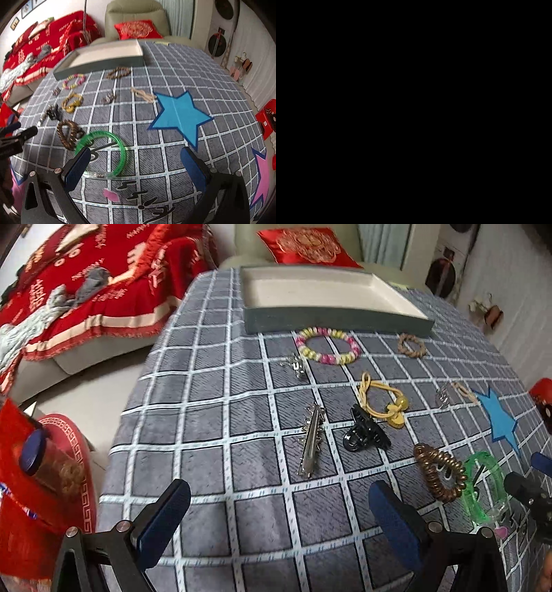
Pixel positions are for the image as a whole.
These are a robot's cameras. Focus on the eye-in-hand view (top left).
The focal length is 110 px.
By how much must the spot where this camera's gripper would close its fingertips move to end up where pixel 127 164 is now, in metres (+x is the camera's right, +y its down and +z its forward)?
(-0.012, 0.028, 0.007)

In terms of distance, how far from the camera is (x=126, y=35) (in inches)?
29.20

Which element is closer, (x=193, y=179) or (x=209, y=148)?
(x=193, y=179)

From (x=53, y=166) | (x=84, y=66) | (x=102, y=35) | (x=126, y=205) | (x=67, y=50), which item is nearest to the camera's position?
(x=126, y=205)

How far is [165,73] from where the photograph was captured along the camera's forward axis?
0.842 feet

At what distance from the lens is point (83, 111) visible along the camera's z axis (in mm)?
192

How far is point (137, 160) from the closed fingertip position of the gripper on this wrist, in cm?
2.5

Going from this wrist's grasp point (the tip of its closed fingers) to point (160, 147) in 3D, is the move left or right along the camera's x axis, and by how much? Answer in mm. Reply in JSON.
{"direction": "right", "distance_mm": 36}

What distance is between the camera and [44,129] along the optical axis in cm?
17.0

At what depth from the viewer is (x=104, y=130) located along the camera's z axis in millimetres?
168

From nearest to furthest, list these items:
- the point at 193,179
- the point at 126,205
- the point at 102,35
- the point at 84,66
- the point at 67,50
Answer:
the point at 193,179, the point at 126,205, the point at 84,66, the point at 67,50, the point at 102,35

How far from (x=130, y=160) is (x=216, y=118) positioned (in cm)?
18.9

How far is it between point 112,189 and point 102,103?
15.5cm

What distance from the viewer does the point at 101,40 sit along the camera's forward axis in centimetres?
70.1

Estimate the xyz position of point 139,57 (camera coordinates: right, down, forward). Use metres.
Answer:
(0.014, -0.161, 0.253)

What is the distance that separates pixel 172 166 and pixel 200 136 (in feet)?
0.234

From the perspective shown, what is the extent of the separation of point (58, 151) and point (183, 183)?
0.677 ft

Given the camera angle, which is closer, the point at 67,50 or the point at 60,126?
the point at 60,126

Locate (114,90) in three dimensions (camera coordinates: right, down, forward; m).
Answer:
(-0.045, -0.059, 0.221)

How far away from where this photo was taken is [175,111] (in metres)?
0.185

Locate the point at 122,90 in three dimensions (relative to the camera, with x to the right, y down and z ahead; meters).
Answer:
(-0.027, -0.058, 0.220)

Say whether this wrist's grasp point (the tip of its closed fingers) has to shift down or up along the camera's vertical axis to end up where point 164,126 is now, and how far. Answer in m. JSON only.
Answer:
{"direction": "up", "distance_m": 0.022}

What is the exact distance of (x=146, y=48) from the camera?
1.236 feet

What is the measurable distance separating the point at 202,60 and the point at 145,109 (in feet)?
1.241

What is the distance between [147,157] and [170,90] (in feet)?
0.500

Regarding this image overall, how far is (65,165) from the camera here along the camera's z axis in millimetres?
67

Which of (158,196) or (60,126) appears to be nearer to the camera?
(158,196)
